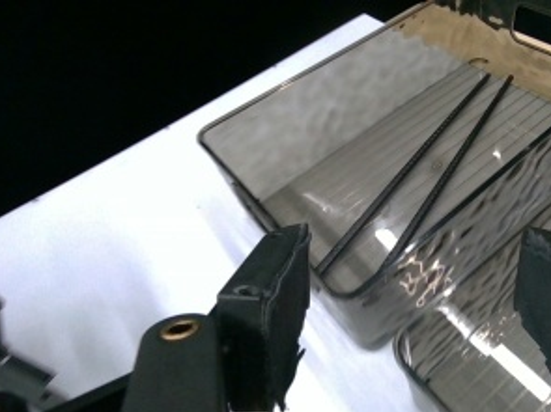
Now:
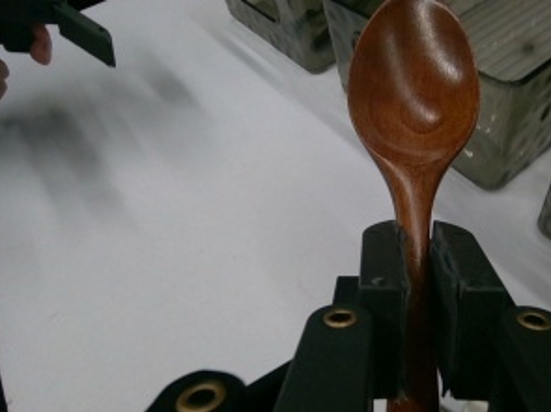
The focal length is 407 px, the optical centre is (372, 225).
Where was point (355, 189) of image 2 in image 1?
out of view
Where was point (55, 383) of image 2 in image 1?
out of view
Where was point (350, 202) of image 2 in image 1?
out of view
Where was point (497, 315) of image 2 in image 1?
on the gripper
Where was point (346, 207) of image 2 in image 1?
out of view
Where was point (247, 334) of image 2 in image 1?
out of view
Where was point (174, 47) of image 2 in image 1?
[173, 266]
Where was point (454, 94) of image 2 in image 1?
out of view
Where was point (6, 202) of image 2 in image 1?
out of view
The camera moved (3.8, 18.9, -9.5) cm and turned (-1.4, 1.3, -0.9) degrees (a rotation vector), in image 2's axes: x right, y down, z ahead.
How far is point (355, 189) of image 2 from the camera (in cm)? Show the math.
Same point in image 1: out of view, so can't triangulate
Estimated depth ~ 25.4 cm
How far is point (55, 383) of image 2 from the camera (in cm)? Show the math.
Same point in image 1: out of view, so can't triangulate
Estimated depth ~ 20.8 cm
